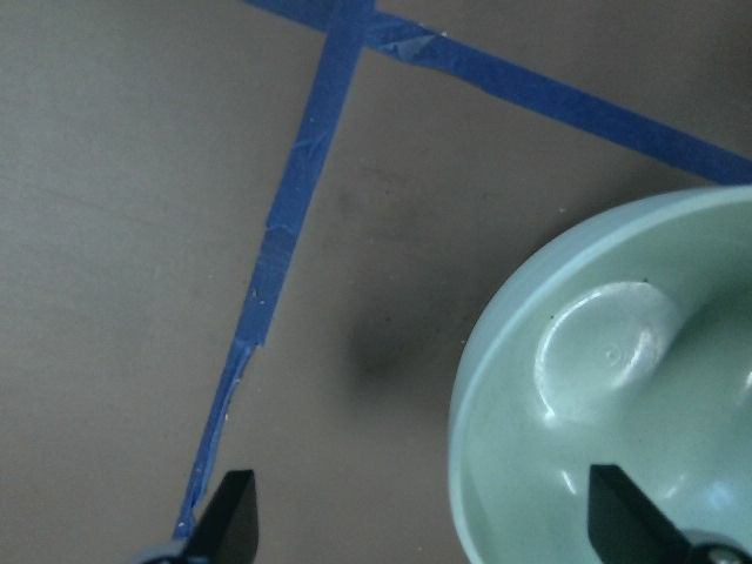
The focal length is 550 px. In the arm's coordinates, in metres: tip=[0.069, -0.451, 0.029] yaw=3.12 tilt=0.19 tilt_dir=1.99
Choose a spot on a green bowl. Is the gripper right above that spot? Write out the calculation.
Green bowl: pixel (611, 388)
Where the gripper would land: (403, 418)
Offset right in the picture ≈ 0.072 m
Offset up in the picture ≈ 0.011 m
Picture right, in the arm's axes = (cos(yaw), sin(yaw)) = (cos(3.12), sin(3.12)) = (-1.000, 0.022)
Picture up, in the arm's axes = (-sin(yaw), cos(yaw)) = (-0.022, -1.000)
Move = offset right × picture right + offset up × picture up = 0.072 × (-1.000, 0.022) + 0.011 × (-0.022, -1.000) = (-0.072, -0.009) m
Target = tip + move = (0.069, -0.451) + (-0.072, -0.009) = (-0.003, -0.460) m
Distance to move = √((-0.072)² + (-0.009)²) = 0.073 m
Lined up (within 0.02 m)? 0.073 ≥ 0.02, so no
